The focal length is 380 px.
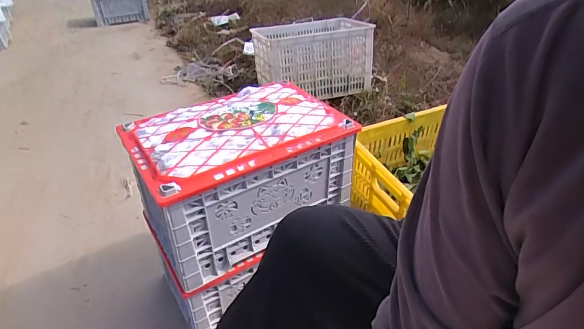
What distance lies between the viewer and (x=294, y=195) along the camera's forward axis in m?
0.767

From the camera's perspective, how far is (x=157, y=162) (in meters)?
0.635

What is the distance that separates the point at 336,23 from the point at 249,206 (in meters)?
1.200

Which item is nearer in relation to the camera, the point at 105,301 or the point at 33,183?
the point at 105,301

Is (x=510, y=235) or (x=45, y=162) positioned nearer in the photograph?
(x=510, y=235)

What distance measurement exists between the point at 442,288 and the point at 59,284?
3.188 ft

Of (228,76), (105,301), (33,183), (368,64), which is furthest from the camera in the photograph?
(228,76)

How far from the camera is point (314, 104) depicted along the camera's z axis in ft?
2.669

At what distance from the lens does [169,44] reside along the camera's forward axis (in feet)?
6.612

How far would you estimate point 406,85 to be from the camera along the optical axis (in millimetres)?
1605

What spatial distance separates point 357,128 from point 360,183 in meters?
0.230

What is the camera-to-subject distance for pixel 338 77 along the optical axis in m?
1.545

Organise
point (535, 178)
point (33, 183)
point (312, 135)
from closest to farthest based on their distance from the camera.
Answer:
point (535, 178) < point (312, 135) < point (33, 183)

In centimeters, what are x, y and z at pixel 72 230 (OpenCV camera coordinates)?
(-64.1, 19.2, 110.3)

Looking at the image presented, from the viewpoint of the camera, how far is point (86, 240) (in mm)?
1079

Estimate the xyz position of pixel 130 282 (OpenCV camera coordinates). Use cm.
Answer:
(-41.3, 30.2, 96.4)

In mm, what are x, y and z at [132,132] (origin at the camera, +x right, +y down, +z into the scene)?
(-301, -60, 713)

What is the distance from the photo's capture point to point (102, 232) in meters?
1.101

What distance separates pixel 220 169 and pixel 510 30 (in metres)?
0.481

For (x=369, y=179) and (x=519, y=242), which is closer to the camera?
(x=519, y=242)

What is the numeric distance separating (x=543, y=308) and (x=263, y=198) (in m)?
0.537

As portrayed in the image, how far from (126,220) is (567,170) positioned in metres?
1.155

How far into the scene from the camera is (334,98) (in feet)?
5.077
